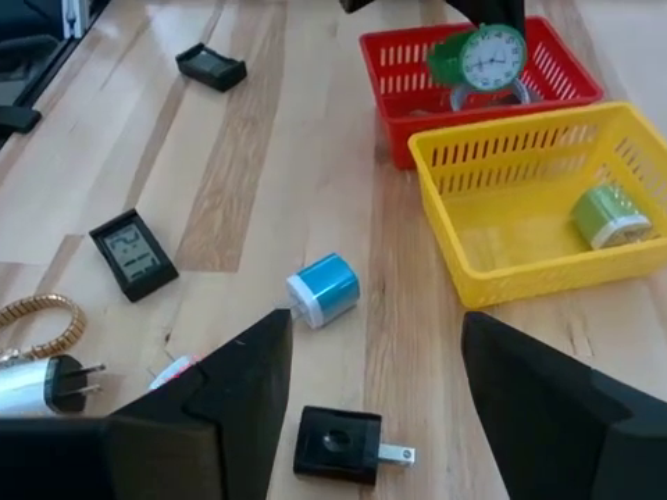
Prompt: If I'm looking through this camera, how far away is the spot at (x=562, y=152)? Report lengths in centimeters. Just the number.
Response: 31.2

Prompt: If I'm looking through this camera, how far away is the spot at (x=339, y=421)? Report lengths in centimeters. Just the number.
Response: 21.1

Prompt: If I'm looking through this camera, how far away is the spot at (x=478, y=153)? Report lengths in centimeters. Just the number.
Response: 30.2

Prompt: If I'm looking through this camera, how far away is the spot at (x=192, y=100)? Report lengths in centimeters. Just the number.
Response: 41.4

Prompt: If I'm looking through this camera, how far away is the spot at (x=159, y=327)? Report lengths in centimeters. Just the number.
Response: 28.0

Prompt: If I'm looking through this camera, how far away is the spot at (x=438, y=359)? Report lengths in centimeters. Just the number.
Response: 25.9

